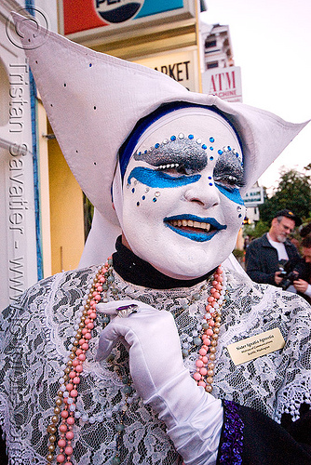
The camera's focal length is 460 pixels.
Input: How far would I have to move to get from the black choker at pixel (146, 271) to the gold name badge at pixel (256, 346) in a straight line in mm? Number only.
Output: 175
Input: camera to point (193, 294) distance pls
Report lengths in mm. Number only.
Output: 649
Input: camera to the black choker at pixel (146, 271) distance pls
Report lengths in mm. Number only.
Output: 639
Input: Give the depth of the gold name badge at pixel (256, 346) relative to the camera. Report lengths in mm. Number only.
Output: 593
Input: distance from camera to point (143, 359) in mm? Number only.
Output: 527
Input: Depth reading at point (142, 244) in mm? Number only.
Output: 598
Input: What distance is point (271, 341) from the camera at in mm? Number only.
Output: 597
